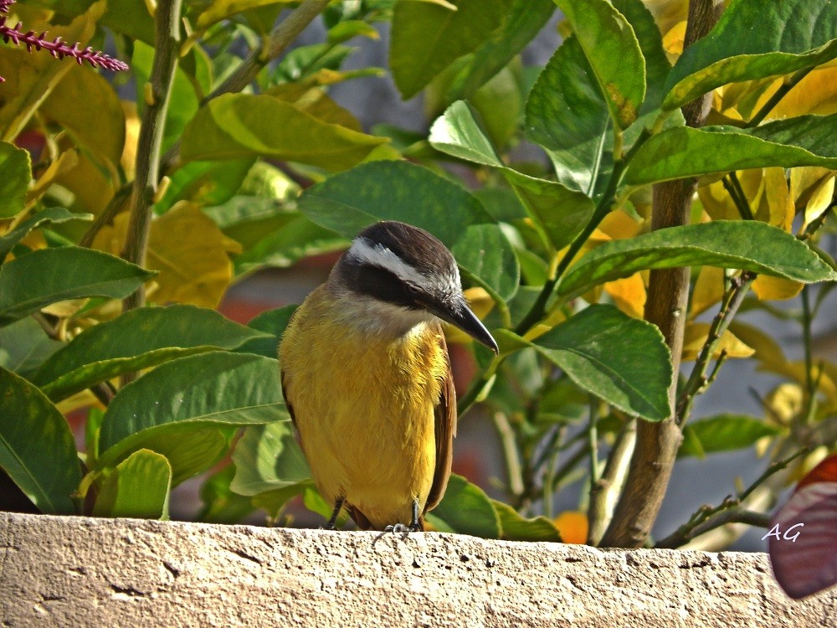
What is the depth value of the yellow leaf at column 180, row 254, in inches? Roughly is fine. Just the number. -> 23
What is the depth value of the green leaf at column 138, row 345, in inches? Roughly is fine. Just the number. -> 21
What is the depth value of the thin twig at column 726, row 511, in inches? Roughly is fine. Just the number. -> 22
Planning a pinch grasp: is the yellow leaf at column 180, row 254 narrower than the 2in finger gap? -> yes
